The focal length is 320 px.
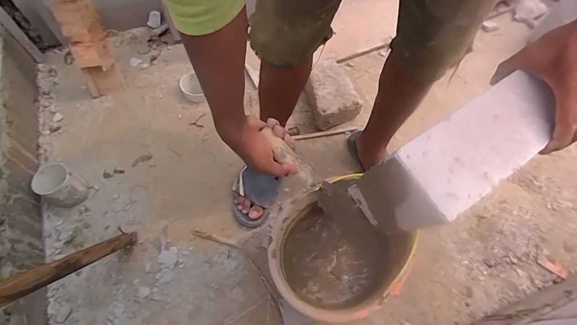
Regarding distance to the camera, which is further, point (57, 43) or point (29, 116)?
point (57, 43)

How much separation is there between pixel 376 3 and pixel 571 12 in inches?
28.83

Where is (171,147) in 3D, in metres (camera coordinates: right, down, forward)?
(-0.381, -0.048, 1.030)

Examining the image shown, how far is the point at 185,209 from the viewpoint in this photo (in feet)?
3.016

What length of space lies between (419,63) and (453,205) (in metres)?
0.373

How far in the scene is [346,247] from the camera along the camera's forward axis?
30.98 inches

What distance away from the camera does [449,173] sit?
1.216ft

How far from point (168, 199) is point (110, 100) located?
46.2cm

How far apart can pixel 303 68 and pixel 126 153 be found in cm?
64.2

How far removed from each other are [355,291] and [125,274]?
58.9cm

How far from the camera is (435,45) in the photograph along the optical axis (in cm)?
57.7

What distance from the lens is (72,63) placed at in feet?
3.861

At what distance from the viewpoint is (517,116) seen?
0.404 meters

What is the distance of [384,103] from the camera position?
809 millimetres

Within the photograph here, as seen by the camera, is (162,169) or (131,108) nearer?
(162,169)

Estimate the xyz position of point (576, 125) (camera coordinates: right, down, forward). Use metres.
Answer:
(0.348, -0.045, 0.383)

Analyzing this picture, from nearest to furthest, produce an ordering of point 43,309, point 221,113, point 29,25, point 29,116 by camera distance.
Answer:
point 221,113 → point 43,309 → point 29,116 → point 29,25

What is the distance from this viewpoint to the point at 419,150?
371 mm

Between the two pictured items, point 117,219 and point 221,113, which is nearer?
point 221,113

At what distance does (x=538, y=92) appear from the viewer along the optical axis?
41.9 cm

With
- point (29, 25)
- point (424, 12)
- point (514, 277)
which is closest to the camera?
point (424, 12)

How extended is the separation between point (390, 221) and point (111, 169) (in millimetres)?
849

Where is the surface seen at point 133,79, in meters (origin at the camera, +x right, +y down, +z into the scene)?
(-0.569, -0.305, 1.154)
